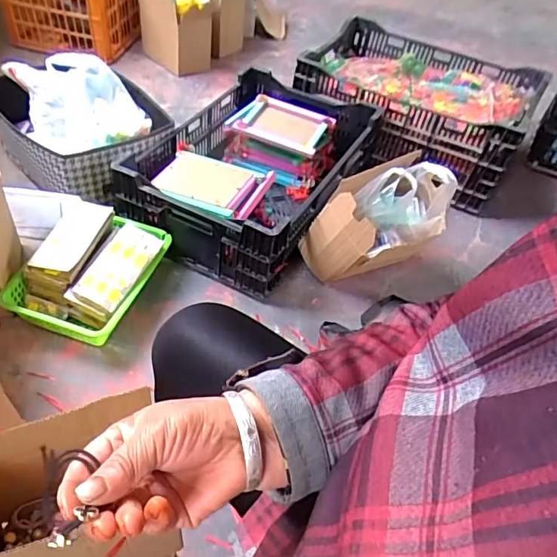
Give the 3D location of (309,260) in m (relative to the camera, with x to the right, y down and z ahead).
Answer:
(0.067, -0.034, 1.149)

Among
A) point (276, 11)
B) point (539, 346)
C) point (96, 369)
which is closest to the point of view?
point (539, 346)

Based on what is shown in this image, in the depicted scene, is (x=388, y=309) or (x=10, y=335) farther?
(x=388, y=309)

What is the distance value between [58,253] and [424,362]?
3.305ft

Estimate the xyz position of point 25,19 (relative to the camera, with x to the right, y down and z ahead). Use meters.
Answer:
(-0.972, -0.969, 1.919)

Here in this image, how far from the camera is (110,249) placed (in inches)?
37.95

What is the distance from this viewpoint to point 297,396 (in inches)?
11.85

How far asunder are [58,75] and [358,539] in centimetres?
132.0

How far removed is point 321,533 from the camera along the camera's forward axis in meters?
0.248

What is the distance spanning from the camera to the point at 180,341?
1.742 ft

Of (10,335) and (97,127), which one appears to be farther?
(97,127)

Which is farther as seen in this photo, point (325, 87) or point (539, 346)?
point (325, 87)

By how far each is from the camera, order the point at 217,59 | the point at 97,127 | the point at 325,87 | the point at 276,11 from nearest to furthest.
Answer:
the point at 97,127 → the point at 325,87 → the point at 217,59 → the point at 276,11

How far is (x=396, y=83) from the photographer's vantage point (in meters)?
1.482

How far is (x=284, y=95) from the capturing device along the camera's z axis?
1427mm

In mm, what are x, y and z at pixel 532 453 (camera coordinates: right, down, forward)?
(91, 64, 176)

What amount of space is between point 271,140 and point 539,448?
1.245 metres

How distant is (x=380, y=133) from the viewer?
1.370m

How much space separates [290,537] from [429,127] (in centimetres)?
121.5

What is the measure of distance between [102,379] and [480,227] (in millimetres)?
1036

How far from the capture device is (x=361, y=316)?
1076mm

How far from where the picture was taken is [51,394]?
84.1 centimetres

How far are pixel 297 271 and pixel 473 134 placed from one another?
57.1 cm
